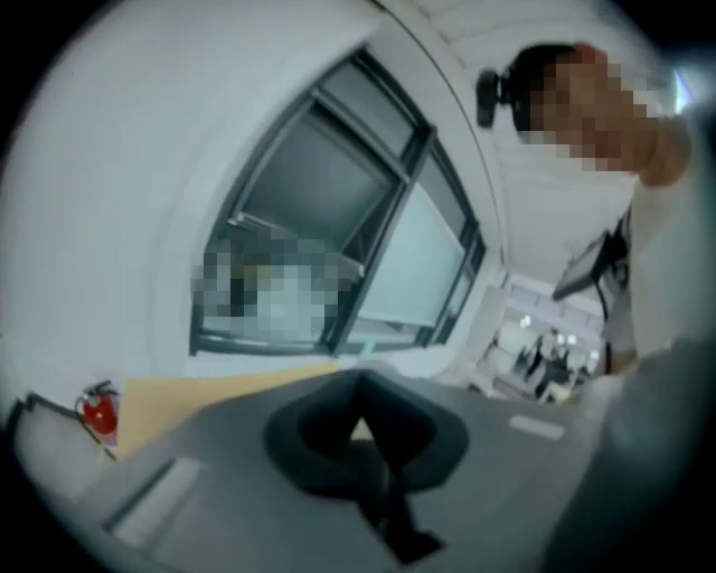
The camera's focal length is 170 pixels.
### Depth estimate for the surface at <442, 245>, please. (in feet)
5.8

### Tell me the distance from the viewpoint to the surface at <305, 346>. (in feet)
3.7

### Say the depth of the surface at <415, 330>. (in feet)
7.6

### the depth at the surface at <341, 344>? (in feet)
3.9

